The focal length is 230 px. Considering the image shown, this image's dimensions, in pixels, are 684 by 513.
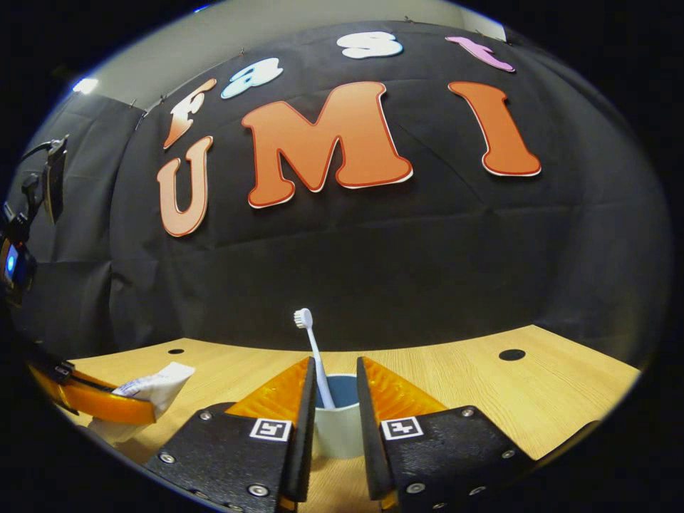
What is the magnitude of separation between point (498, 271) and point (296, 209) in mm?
429

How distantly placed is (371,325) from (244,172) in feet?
1.53

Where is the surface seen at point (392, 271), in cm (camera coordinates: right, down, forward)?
(9.6, 3.1, 42.2)

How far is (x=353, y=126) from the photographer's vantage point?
0.39 m

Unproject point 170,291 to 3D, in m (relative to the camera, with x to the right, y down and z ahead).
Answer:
(-0.534, 0.118, 0.562)

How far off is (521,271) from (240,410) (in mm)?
507

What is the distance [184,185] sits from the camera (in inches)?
19.52

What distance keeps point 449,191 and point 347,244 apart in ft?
0.74

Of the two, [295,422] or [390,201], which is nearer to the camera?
[295,422]

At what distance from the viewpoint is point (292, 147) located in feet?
1.37

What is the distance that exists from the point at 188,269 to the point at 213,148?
379mm

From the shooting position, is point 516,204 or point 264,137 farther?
point 264,137

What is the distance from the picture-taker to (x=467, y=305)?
399mm

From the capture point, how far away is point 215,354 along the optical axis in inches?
17.43

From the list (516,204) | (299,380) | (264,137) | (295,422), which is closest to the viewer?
(295,422)

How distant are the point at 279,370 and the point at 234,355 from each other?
0.490ft

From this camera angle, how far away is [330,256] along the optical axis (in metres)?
0.44

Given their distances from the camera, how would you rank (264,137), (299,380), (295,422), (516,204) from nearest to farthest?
1. (295,422)
2. (299,380)
3. (516,204)
4. (264,137)

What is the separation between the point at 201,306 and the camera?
53.7cm

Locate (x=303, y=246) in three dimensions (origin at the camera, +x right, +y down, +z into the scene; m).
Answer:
(-0.077, -0.023, 0.450)

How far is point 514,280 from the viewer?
0.37 metres

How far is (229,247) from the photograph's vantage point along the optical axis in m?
0.49

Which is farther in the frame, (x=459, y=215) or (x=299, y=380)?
(x=459, y=215)
